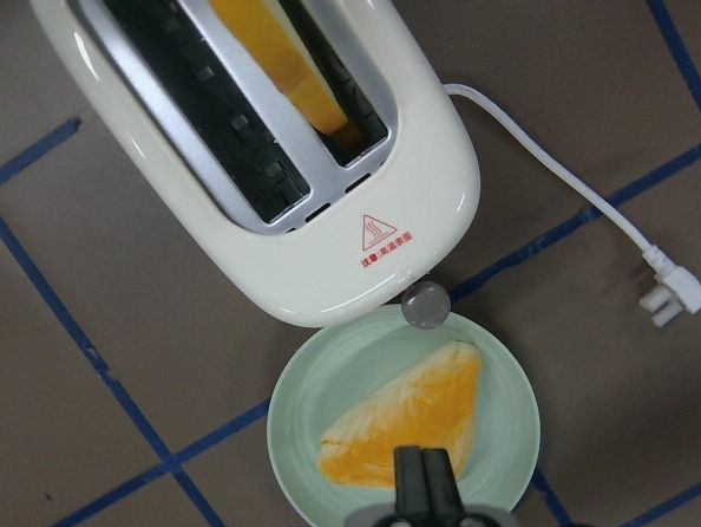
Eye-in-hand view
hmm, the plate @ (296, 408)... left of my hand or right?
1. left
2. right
1.
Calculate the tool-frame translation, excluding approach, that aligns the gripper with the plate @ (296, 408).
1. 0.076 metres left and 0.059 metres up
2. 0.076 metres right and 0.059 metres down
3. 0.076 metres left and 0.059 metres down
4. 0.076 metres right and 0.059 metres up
3.
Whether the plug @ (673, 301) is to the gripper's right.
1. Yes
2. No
1.
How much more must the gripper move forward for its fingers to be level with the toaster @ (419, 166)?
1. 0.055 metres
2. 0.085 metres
2.
